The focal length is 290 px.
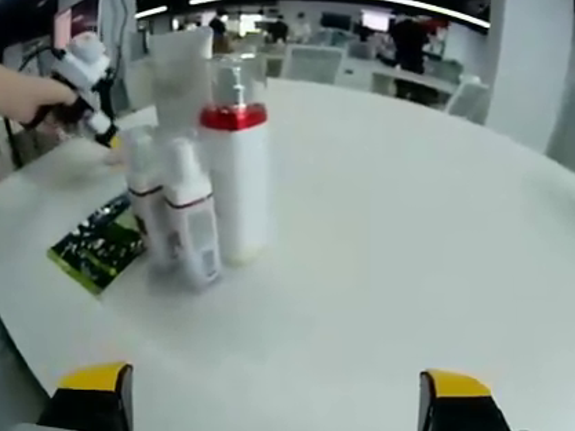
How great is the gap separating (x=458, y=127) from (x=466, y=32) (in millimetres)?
4484

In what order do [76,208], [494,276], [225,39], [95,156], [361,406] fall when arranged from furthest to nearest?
1. [225,39]
2. [95,156]
3. [76,208]
4. [494,276]
5. [361,406]

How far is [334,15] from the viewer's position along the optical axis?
367.0 cm

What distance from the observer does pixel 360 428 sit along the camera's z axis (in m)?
0.135

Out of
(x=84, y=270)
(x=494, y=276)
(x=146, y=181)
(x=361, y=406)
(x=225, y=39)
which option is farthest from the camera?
(x=225, y=39)

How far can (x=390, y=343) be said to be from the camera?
0.615 ft

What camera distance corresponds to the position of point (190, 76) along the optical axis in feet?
0.591

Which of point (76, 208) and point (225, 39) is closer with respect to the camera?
point (76, 208)

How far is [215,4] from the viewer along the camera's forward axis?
3752 millimetres

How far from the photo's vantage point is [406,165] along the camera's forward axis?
448 millimetres

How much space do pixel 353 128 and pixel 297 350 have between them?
514 millimetres

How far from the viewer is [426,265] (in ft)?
0.847

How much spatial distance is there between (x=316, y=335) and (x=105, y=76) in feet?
2.485

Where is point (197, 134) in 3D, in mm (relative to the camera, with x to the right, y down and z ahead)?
(-56, -52, 174)

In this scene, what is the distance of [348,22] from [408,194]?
450.7 centimetres

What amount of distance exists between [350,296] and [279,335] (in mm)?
68

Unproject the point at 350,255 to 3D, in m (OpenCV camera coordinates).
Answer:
(0.059, 0.036, 0.264)

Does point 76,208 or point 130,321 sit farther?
point 76,208

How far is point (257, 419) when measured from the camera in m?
0.139

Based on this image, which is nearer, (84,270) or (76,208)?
(84,270)

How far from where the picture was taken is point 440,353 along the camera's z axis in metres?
0.179

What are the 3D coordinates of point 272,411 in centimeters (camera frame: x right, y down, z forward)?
(-0.7, 11.6, 14.5)

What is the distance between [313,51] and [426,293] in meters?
1.832
